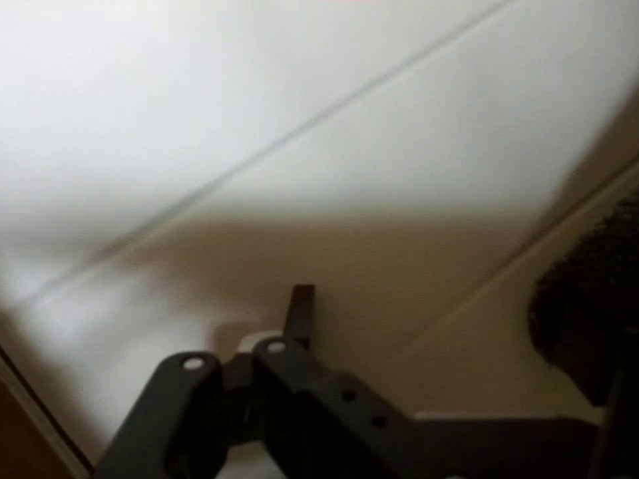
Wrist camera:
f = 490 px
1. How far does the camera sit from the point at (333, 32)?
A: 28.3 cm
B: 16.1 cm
B
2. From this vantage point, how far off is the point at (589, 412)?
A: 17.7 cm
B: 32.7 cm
A
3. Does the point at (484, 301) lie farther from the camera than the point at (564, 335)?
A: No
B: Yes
B
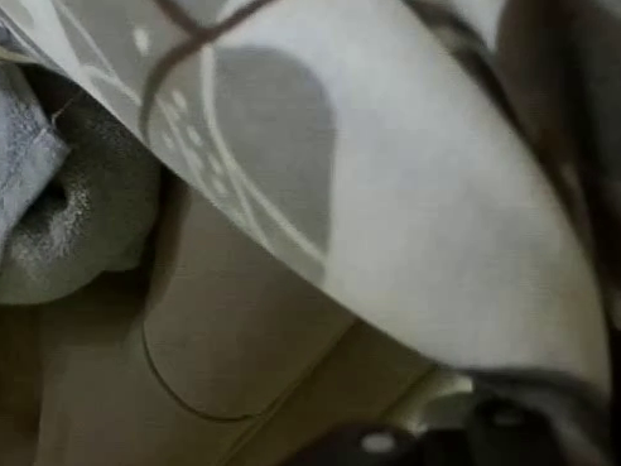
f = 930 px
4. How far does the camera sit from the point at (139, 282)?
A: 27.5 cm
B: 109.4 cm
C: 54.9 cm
C
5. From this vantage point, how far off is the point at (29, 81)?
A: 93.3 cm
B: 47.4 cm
B
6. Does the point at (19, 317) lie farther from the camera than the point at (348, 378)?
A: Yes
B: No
A
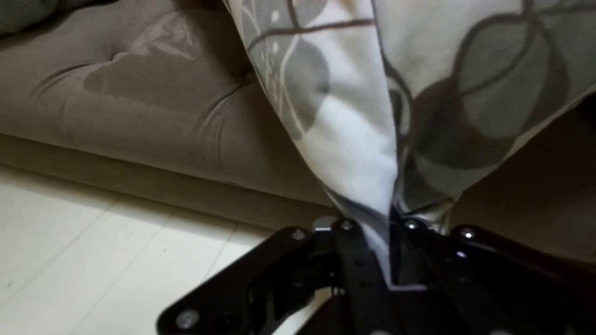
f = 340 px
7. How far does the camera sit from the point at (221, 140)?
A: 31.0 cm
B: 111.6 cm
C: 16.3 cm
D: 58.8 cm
A
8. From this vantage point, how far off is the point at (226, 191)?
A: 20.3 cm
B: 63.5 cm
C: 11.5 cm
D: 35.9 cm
D
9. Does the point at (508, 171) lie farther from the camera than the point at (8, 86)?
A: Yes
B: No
B
